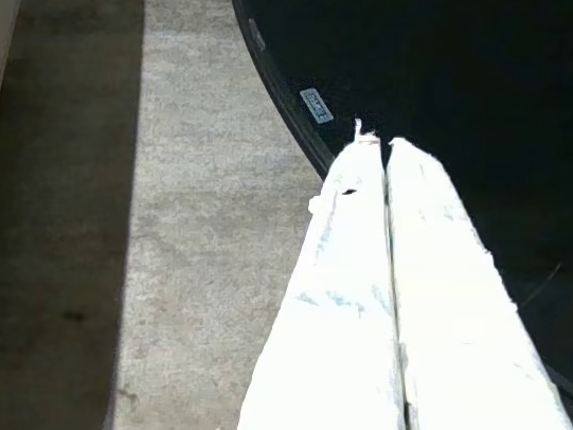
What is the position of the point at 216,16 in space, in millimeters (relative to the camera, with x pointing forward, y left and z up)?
(1056, 107, 306)

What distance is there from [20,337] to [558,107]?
0.610m

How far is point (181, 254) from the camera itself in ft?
2.706

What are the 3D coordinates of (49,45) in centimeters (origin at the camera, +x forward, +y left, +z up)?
(100.1, 34.2, 24.6)

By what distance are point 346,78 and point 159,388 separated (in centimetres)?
46.1

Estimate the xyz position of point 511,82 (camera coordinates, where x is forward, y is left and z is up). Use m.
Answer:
(0.407, -0.136, 0.080)

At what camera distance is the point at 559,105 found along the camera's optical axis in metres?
0.399

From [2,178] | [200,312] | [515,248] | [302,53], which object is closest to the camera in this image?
[515,248]

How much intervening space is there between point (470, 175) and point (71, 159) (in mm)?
649

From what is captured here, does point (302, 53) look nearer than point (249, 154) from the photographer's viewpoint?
Yes

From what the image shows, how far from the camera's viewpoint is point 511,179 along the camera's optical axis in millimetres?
366

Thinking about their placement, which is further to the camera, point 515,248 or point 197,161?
point 197,161

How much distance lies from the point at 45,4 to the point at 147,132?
304 millimetres

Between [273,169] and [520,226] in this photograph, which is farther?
[273,169]

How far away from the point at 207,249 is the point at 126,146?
191 millimetres

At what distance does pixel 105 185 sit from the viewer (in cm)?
87.3

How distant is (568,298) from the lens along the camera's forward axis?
32.8 cm

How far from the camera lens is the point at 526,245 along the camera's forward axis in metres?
0.343

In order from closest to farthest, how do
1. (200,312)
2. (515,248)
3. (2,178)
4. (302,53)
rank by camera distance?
(515,248), (302,53), (200,312), (2,178)

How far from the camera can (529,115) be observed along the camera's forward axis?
393mm

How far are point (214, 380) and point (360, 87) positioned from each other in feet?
1.462

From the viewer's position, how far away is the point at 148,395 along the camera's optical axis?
2.402 ft

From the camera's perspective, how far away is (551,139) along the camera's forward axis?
0.384 meters
